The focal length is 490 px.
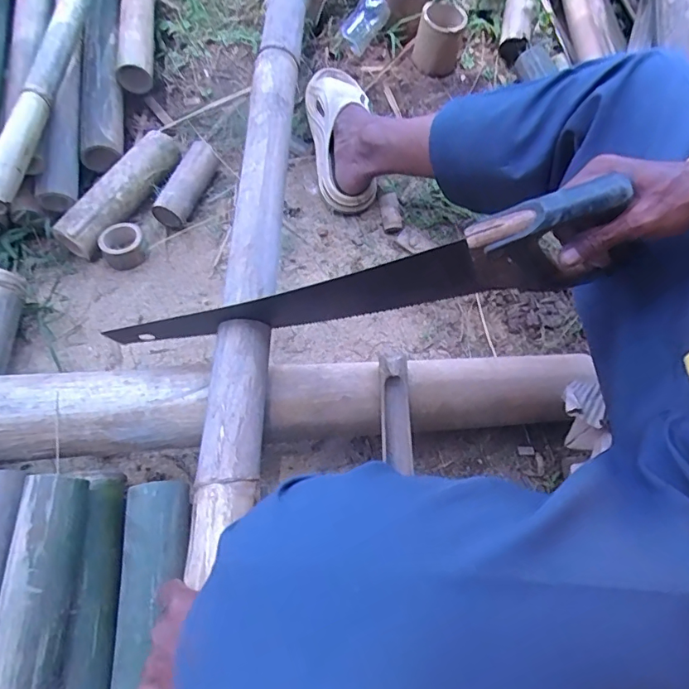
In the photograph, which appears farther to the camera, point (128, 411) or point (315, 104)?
point (315, 104)

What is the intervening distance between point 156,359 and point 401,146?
0.468 m

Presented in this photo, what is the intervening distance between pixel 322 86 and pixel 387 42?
0.222 meters

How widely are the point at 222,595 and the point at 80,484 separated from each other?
374 mm

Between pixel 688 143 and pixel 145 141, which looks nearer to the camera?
pixel 688 143

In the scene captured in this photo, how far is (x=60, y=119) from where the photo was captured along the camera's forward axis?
0.751 metres

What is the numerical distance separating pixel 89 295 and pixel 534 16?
0.901m

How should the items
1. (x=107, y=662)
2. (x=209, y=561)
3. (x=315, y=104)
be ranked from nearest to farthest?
(x=209, y=561) < (x=107, y=662) < (x=315, y=104)

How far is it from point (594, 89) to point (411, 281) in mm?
272

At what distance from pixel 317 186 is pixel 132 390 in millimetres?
464

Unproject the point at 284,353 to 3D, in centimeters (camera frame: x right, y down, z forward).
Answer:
(-8.4, 1.2, 68.3)

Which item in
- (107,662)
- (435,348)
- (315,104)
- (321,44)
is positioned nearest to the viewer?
(107,662)

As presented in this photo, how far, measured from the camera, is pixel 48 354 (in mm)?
674

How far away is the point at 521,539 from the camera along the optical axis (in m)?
0.172

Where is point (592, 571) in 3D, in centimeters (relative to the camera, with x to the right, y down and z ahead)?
(9.2, 8.4, 17.9)

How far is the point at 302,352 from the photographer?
2.247ft

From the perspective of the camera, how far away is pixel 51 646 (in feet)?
1.356

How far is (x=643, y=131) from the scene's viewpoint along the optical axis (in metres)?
0.456

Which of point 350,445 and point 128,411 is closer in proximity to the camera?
point 128,411

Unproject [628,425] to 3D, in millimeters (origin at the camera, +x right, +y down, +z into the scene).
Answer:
(239, 68, 410)

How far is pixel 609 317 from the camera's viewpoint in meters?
0.457

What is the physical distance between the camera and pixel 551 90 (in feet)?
1.756

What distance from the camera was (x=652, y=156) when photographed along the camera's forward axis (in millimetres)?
456
